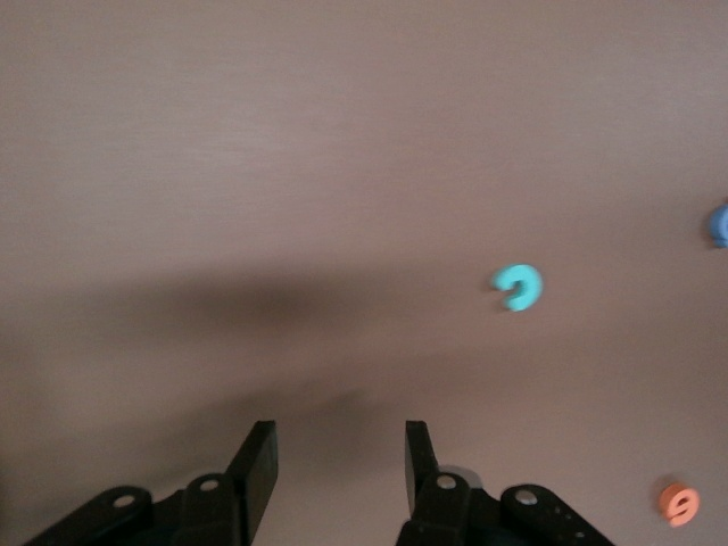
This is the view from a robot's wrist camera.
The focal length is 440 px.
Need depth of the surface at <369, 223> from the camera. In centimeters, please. approximately 21.9 centimeters
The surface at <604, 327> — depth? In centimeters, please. approximately 26.7 centimeters
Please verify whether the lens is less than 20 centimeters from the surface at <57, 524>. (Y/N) Y
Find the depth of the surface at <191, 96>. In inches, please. approximately 7.5 inches
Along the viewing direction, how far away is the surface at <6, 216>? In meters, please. approximately 0.179 meters
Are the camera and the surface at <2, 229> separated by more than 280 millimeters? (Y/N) N
